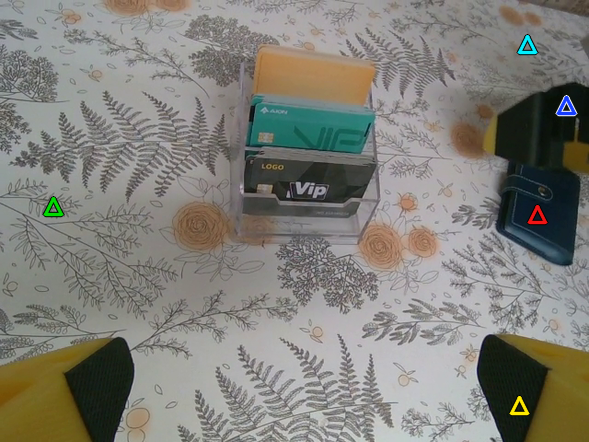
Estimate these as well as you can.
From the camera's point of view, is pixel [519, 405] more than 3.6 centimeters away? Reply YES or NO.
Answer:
YES.
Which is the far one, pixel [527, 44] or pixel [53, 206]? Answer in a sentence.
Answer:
From the camera's viewpoint, the farther of pixel [527, 44] and pixel [53, 206] is pixel [527, 44].
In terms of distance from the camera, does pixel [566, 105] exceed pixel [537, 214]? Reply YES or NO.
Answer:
NO.
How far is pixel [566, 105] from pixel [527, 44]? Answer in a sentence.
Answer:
The straight-line distance between pixel [566, 105] and pixel [527, 44] is 28.5 centimeters.
